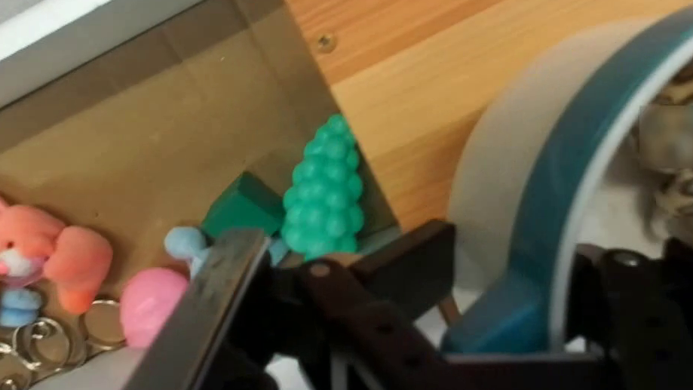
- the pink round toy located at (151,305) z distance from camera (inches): 12
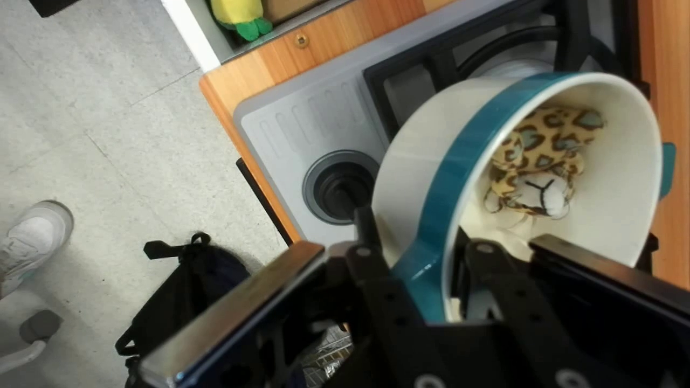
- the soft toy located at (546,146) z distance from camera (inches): 7
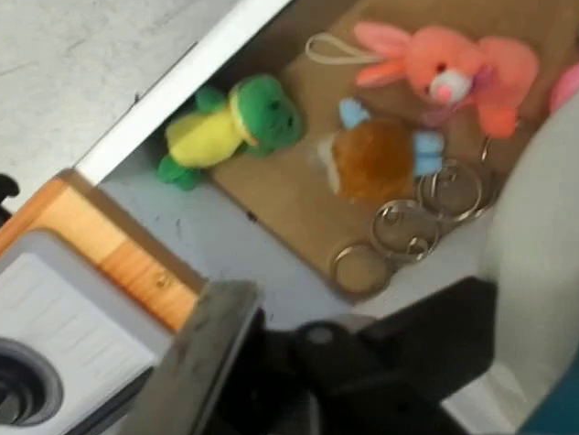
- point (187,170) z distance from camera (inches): 13
